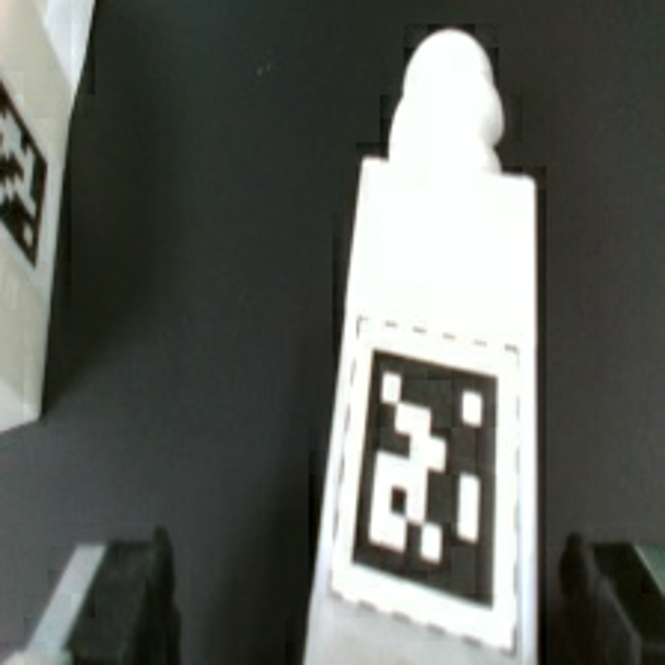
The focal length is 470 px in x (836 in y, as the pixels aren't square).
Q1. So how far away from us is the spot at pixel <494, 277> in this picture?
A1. 78 millimetres, roughly.

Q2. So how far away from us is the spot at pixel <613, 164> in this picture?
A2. 117 millimetres, roughly.

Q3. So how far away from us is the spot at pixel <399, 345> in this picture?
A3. 76 millimetres, roughly.

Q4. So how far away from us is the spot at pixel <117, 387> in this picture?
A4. 113 millimetres, roughly.

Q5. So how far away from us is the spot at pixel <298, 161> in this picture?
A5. 127 millimetres, roughly.

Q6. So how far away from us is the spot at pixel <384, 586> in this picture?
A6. 66 millimetres, roughly.

